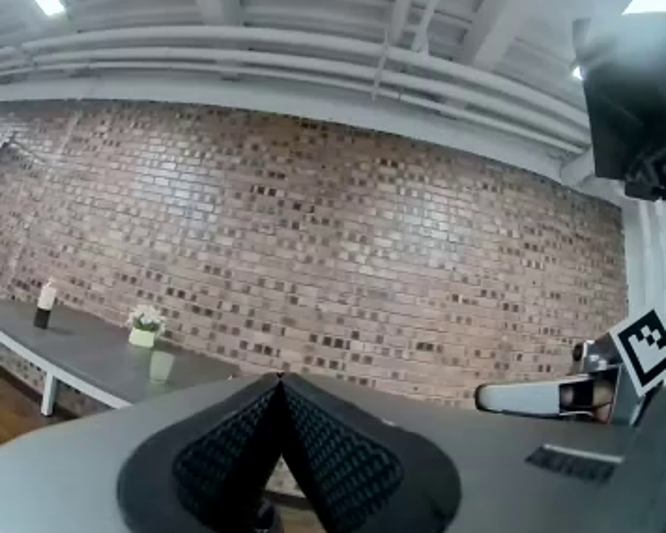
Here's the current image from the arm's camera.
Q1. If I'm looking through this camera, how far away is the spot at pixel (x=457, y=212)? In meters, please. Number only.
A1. 1.79

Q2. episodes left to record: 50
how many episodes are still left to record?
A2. there are 50 episodes left to record.

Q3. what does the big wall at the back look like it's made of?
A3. brick

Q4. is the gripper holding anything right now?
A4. no, there's nothing between its fingers.

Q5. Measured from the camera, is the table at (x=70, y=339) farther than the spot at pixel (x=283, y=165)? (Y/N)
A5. N

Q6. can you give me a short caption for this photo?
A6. a robot gripper's view over a grey table in a room with a long brick wall.

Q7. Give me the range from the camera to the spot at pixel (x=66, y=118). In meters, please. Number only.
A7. 1.53

